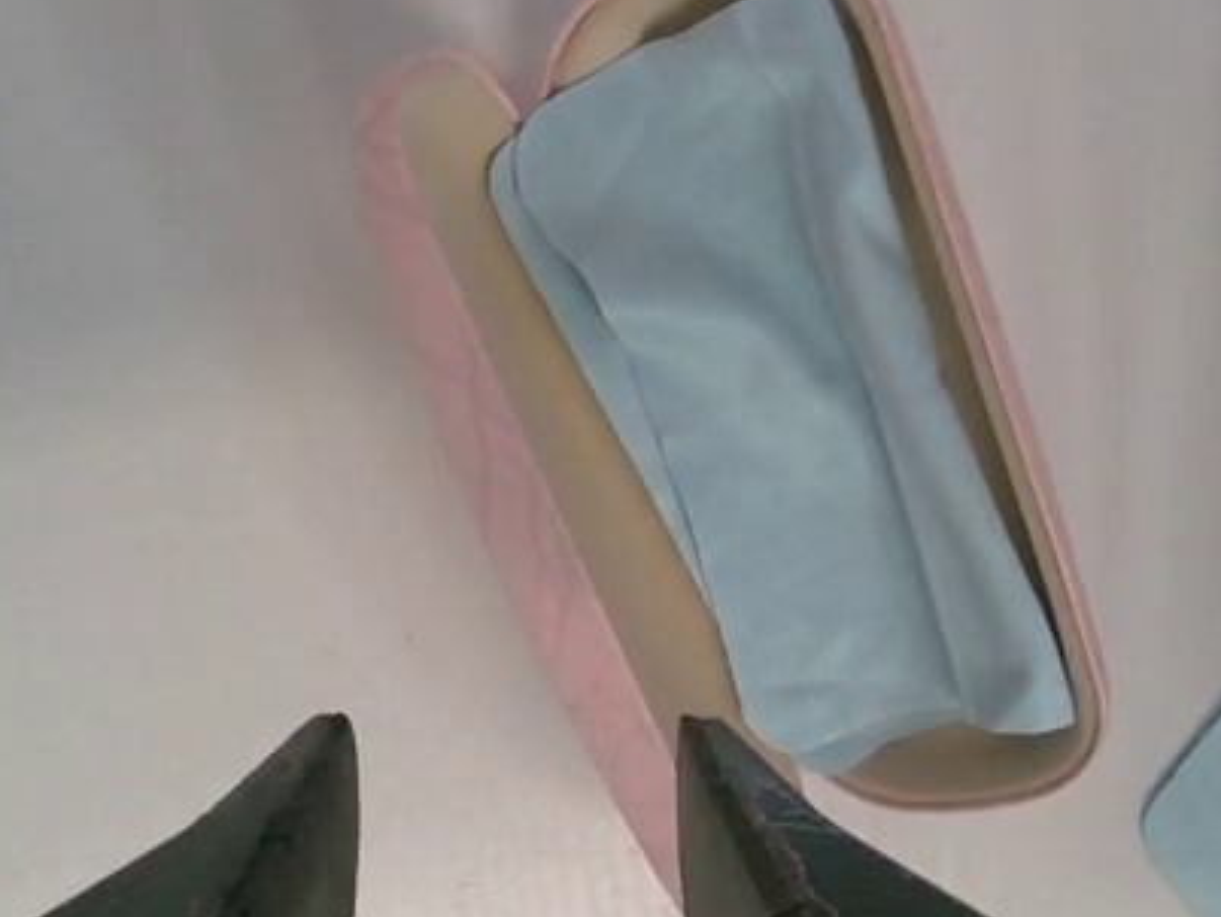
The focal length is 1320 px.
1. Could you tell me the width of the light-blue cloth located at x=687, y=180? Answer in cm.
5.8 cm.
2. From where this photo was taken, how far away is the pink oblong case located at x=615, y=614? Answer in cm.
25.0 cm.
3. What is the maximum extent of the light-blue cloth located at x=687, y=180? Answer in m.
0.146 m.
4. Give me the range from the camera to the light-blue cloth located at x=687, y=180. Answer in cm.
22.0 cm.
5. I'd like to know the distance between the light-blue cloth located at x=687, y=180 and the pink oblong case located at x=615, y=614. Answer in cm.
8.0 cm.
